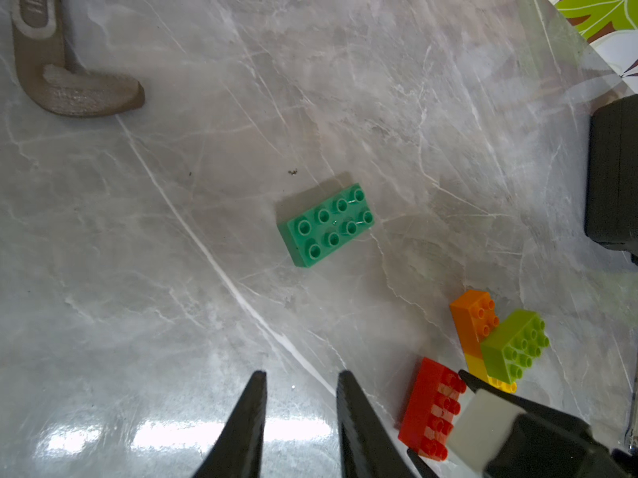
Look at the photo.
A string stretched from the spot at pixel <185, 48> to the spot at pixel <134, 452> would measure 222 mm.
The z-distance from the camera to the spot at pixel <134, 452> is 141 mm.
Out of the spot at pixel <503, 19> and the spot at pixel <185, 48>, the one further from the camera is the spot at pixel <503, 19>.
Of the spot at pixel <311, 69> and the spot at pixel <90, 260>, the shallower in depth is the spot at pixel <90, 260>.
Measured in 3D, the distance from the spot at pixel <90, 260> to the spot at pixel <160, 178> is 55 mm.
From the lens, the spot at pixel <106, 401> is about 136 mm away.
